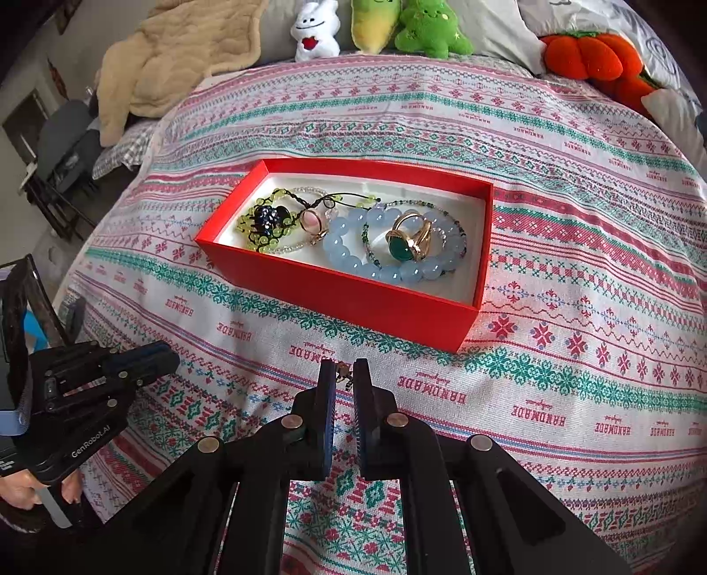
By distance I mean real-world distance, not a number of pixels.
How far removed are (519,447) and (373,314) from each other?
0.12m

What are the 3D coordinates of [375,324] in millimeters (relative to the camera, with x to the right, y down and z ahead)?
(17, 15, 158)

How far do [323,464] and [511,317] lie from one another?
144mm

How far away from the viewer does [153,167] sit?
0.36m

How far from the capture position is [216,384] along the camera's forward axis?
6.76 inches

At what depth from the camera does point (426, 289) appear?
13.7 cm

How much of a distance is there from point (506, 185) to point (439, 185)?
0.09 m

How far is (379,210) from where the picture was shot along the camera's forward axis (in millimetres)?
162

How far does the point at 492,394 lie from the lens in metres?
0.13

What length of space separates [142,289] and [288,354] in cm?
18.2

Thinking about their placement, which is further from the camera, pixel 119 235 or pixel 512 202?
pixel 119 235

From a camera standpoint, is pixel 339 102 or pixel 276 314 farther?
pixel 339 102

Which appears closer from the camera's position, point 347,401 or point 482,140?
point 347,401

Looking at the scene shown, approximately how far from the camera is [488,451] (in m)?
0.06

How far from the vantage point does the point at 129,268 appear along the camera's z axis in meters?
0.24

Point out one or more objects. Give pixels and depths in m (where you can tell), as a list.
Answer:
- pale blue bead bracelet (353, 247)
- small gold earring (343, 376): 0.149 m
- green stone (408, 243): 0.135 m
- green bead bracelet (261, 220)
- red box (353, 296): 0.139 m
- beige blanket (176, 58)

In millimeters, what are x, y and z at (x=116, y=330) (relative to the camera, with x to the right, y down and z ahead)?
(-242, 33, 210)

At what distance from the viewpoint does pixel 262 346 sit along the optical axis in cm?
17.7
